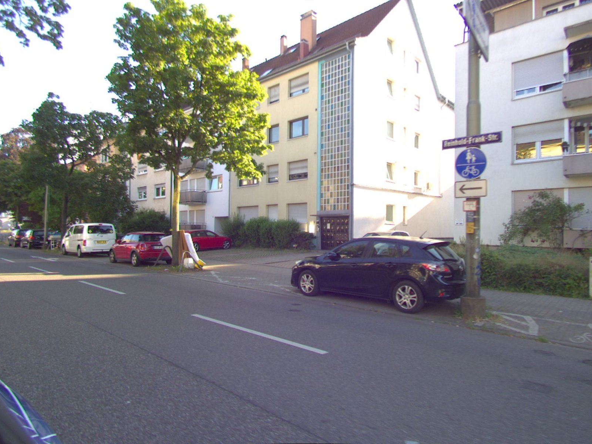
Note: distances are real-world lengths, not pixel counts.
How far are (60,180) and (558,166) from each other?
27.2 meters

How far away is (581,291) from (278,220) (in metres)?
18.8

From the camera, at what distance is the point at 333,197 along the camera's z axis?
22235 mm

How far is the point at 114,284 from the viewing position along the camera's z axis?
10.2 metres

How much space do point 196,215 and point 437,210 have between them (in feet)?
67.6

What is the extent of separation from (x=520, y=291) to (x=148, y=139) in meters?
13.2

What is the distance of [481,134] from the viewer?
55.5 feet

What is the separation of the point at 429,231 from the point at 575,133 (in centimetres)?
1366

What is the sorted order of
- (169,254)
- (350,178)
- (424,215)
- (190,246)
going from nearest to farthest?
1. (190,246)
2. (169,254)
3. (350,178)
4. (424,215)

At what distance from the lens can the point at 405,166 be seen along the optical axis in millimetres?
25626

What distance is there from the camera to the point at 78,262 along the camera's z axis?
1788 centimetres

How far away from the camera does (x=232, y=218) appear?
94.8ft

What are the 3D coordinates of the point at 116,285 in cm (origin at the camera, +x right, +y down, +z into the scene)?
(-483, 166, 1018)

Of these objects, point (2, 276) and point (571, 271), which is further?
point (2, 276)

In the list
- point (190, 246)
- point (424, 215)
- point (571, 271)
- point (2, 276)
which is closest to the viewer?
point (571, 271)

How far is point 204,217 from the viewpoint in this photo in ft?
105

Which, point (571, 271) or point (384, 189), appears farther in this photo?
point (384, 189)

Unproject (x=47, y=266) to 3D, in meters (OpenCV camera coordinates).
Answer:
(-9.81, 1.73, 15.05)

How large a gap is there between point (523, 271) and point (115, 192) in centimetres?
2166

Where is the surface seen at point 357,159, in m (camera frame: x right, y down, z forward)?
(3.60, -3.54, 21.42)

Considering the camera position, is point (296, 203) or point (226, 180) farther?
point (226, 180)

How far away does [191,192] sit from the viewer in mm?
30903

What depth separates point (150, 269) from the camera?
14540mm
